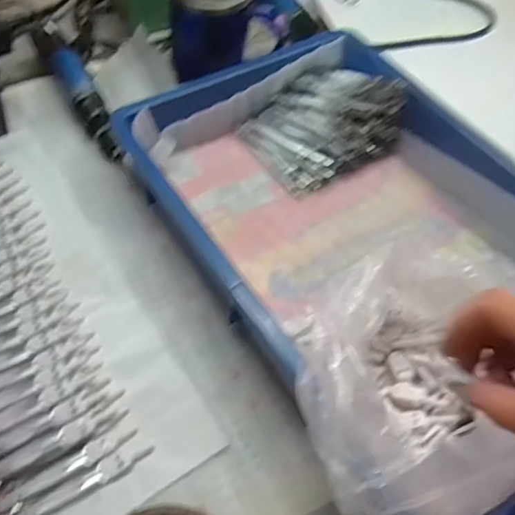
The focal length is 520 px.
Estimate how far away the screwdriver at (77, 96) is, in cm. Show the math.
Edges: (40, 28), (122, 161)
Real size across the view ≈ 17.2 cm
Apparent size = sqrt((122 - 40)^2 + (161 - 28)^2) = 156 px
Distance = focal length * real size / apparent size = 520 * 17.2 / 156 = 57.3 cm
